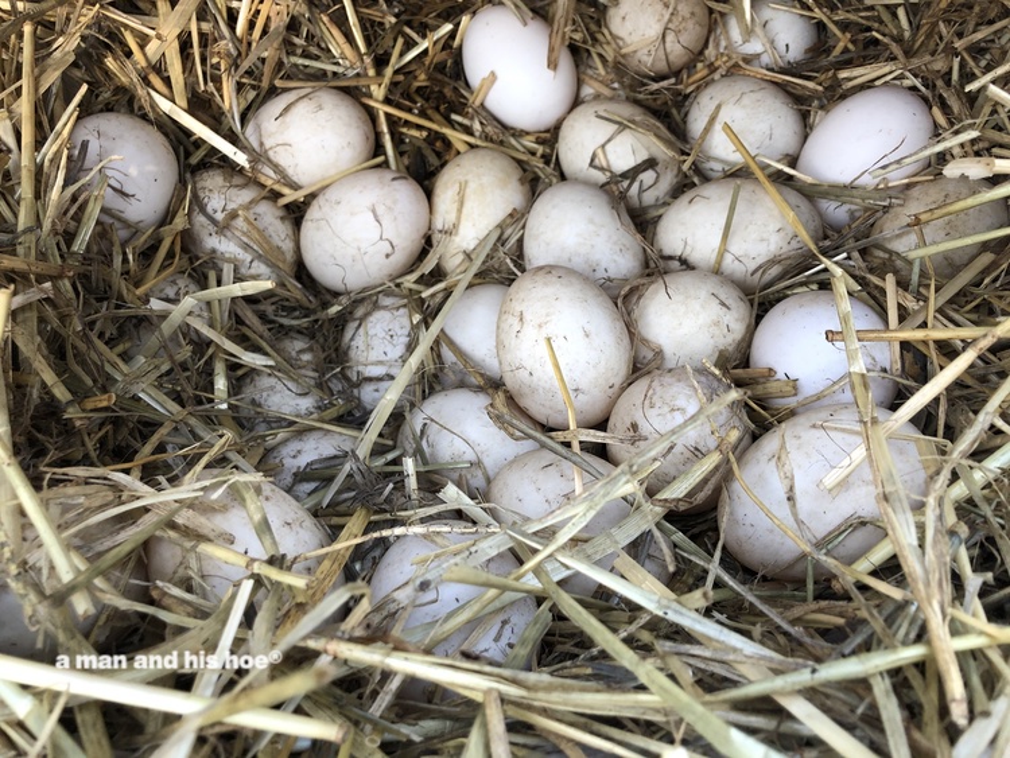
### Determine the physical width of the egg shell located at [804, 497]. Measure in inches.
1.7 inches

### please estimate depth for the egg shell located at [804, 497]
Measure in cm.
39.6 centimetres

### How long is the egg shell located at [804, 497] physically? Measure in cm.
6.3 centimetres

